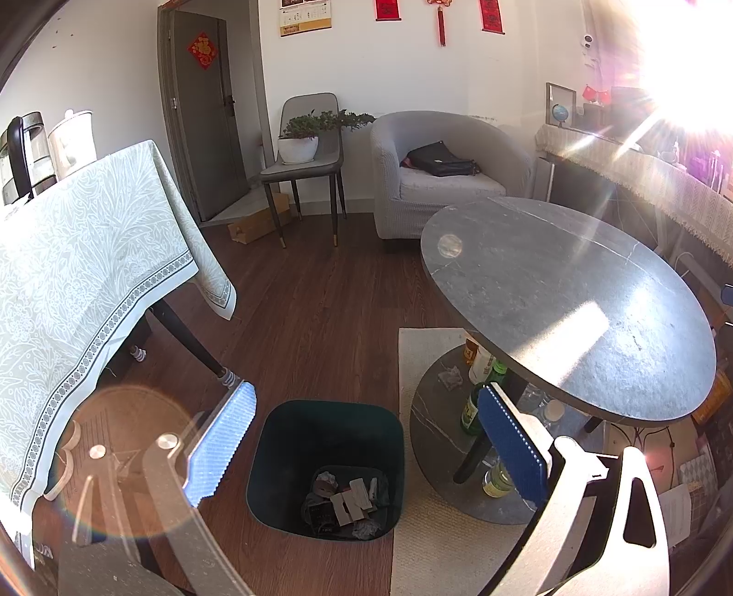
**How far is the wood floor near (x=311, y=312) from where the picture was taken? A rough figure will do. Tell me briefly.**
The distance between the lens and the wood floor near (x=311, y=312) is 105 cm.

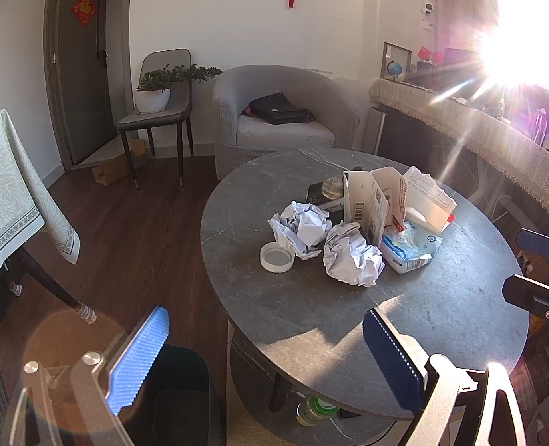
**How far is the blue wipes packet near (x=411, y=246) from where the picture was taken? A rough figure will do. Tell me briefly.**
The distance between the lens and the blue wipes packet near (x=411, y=246) is 23 cm.

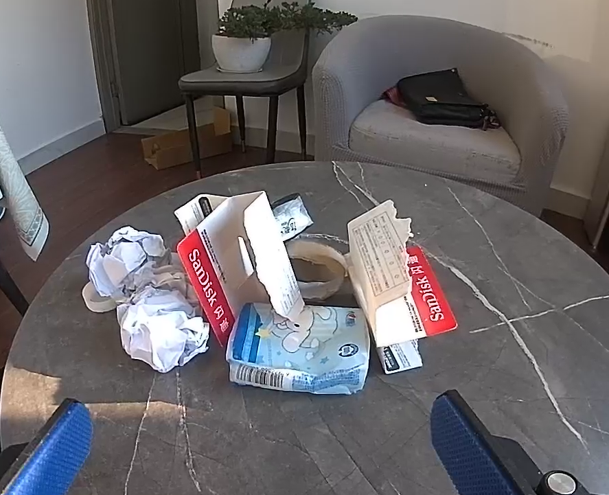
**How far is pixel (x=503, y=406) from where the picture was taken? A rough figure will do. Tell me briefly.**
The distance between the lens and pixel (x=503, y=406) is 21 cm.

